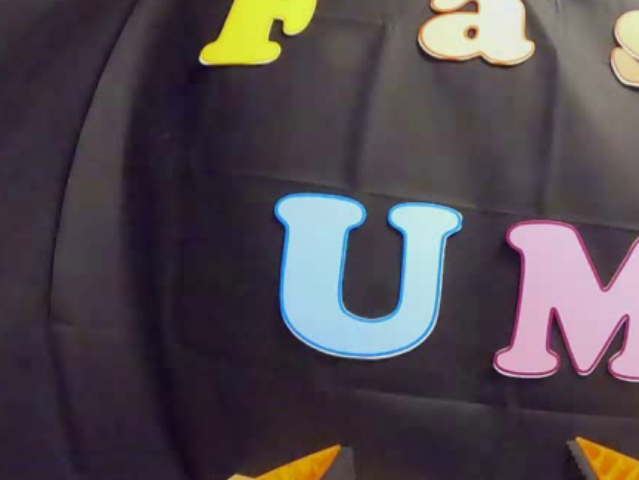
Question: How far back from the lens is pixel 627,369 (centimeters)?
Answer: ~68 cm

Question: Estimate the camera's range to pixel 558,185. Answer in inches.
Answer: ~30 in

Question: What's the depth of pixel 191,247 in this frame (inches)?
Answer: ~35 in

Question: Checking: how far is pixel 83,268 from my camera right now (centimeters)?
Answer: ~84 cm

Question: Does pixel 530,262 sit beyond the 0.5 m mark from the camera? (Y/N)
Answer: Y

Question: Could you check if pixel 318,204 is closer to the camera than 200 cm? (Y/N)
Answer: Y

